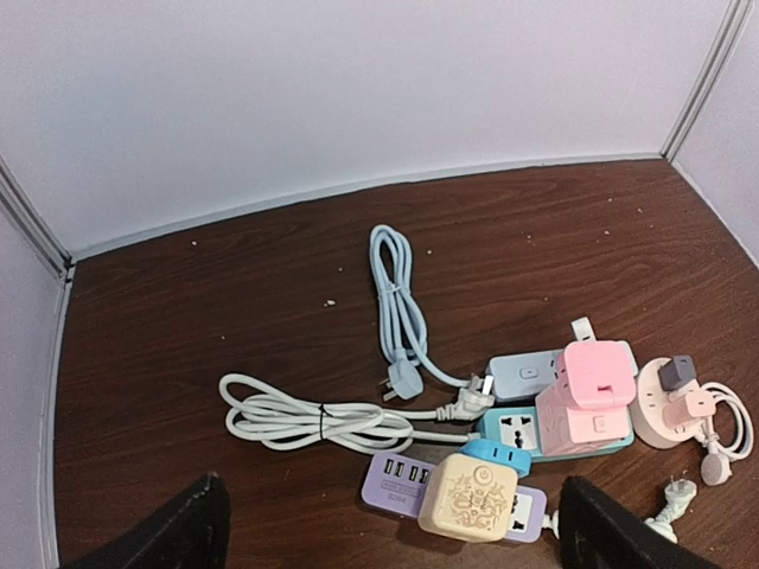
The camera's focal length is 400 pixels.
* **jaw tips to the teal USB block at pixel column 506, row 426 forward along the gripper's pointing direction:** 7.9 in
* **L/R offset from the jaws to the teal USB block at pixel column 506, row 426:** right 4.1 in
